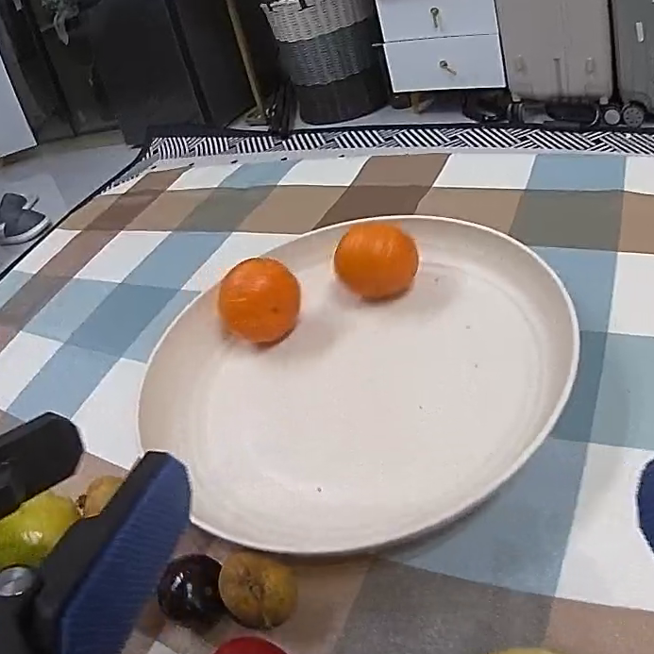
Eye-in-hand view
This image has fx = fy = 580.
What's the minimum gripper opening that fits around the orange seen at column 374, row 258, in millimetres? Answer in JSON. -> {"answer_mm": 42}
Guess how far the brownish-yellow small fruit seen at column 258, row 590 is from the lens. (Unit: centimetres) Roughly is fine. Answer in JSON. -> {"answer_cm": 16}
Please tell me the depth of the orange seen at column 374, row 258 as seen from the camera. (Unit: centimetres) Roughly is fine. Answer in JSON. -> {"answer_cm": 28}
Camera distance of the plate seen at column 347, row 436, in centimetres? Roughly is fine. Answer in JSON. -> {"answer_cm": 23}
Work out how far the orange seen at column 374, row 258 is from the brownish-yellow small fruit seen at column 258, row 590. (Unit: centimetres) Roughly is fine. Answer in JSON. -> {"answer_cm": 17}
